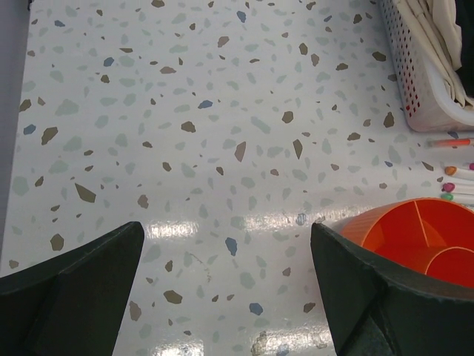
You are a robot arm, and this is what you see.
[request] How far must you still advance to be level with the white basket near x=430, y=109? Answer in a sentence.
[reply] The axial distance from the jaws to the white basket is 19.2 centimetres.
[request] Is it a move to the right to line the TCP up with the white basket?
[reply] Yep
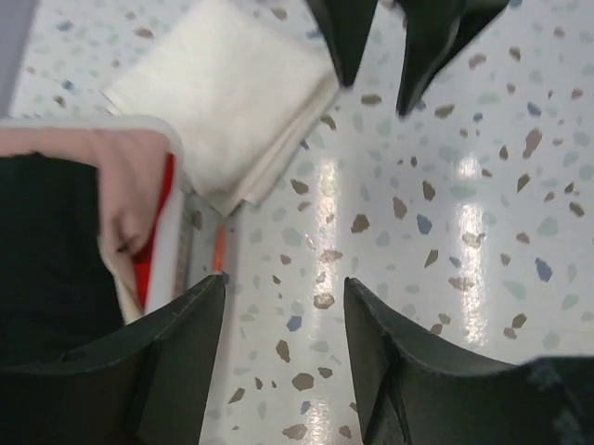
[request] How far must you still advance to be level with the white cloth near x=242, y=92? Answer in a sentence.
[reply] The axial distance from the jaws to the white cloth is 25.2 centimetres.
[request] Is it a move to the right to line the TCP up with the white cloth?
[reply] Nope
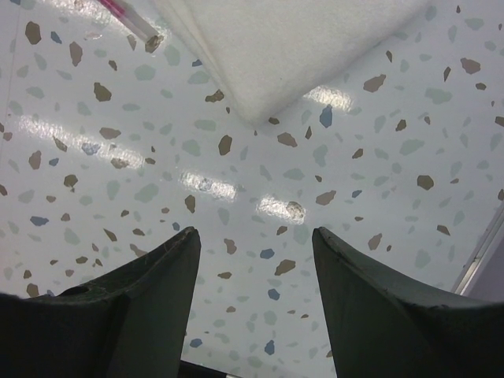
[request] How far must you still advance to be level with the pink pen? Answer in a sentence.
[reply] The axial distance from the jaws to the pink pen is 22.1 centimetres.
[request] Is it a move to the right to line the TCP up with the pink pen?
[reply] Nope
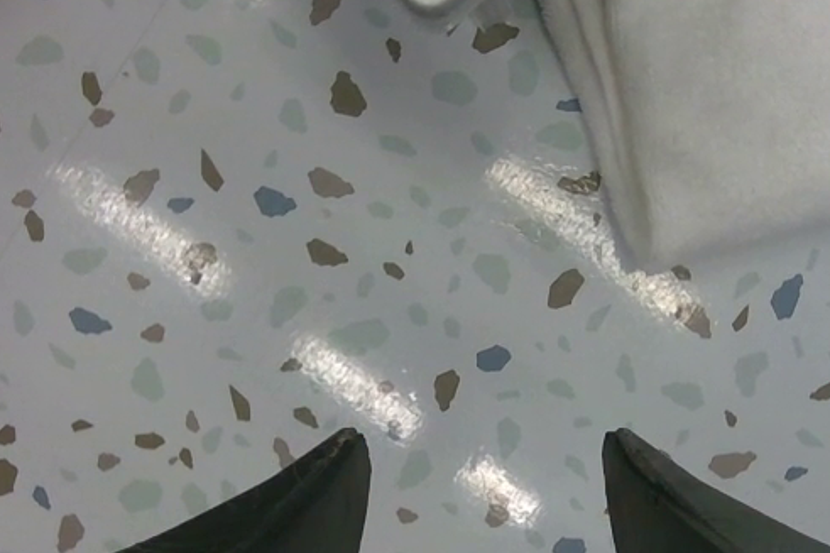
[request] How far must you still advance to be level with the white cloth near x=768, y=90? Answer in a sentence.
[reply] The axial distance from the jaws to the white cloth is 16.6 centimetres.
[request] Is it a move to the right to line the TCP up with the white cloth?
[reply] Yep
